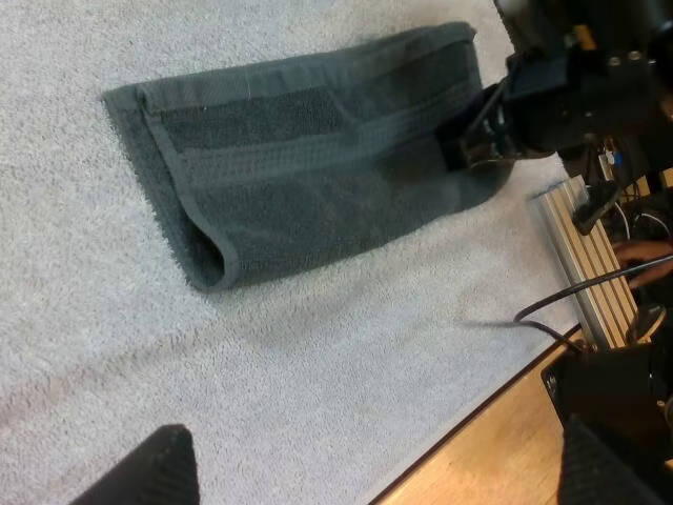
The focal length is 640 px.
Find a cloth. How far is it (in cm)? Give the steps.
Pixel: (279, 168)
Endpoints: (293, 58), (333, 260)
Size in pixels = √((333 − 293)² + (260 − 58)²) = 206 px
Actual size ≈ 14.3 cm
Distance = focal length × actual size ÷ size in pixels = 640 × 14.3 ÷ 206 = 44.4 cm
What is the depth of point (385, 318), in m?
0.44
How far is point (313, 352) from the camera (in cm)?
39.5
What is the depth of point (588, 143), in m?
0.40
